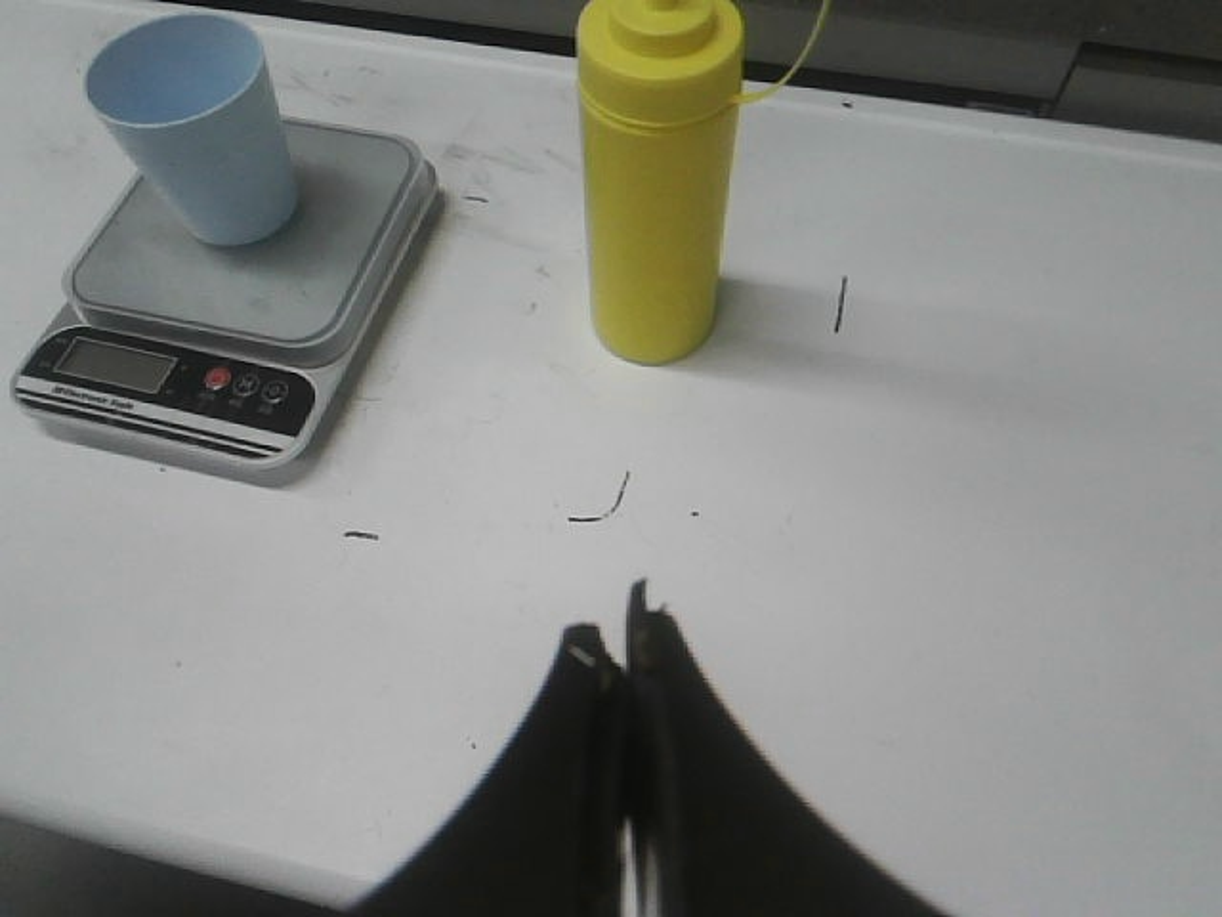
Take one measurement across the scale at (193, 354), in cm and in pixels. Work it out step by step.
Real size ≈ 14.7 cm
Edges: (103, 223), (363, 353)
Size in the image = √((363 - 103)² + (353 - 223)²) = 291 px
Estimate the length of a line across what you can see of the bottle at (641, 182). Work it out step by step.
Real size ≈ 5.8 cm
Edges: (585, 182), (728, 182)
Size in the image = 728 - 585 = 143 px
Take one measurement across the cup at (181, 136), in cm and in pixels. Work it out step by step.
Real size ≈ 6.3 cm
Edges: (127, 151), (276, 111)
Size in the image = √((276 - 127)² + (151 - 111)²) = 154 px
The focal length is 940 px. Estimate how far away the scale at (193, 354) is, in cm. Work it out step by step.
Depth = focal length × real size / size in the image = 940 × 14.7 / 291 = 47.5 cm
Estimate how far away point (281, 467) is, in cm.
43.3
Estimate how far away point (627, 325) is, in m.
0.45
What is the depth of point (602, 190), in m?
0.38
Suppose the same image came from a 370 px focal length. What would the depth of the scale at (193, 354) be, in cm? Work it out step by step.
Depth = focal length × real size / size in the image = 370 × 14.7 / 291 = 18.7 cm
